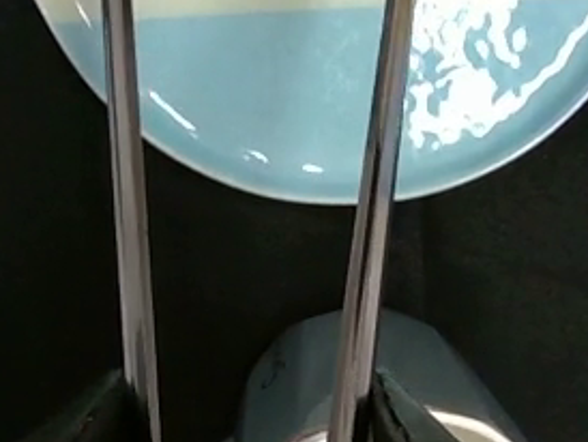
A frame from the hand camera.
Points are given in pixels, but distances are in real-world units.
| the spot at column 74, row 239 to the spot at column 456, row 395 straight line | 14.7cm |
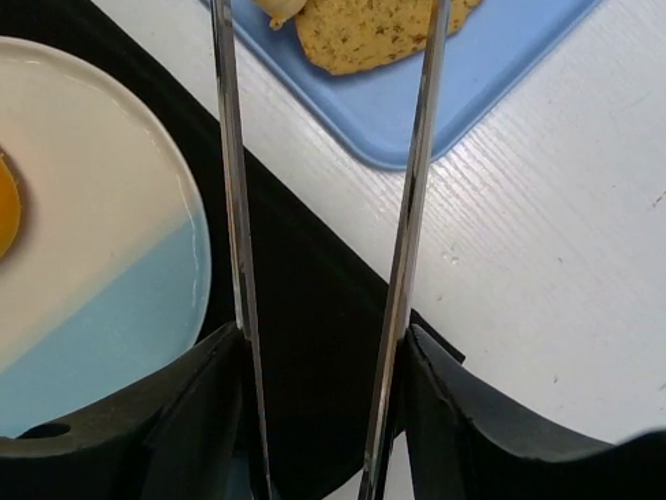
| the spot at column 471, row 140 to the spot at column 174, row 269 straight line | 16.8cm |
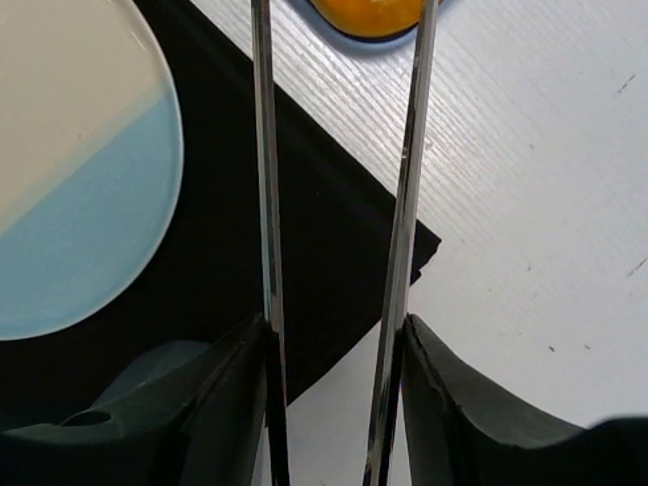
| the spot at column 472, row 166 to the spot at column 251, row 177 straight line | 11.9cm |
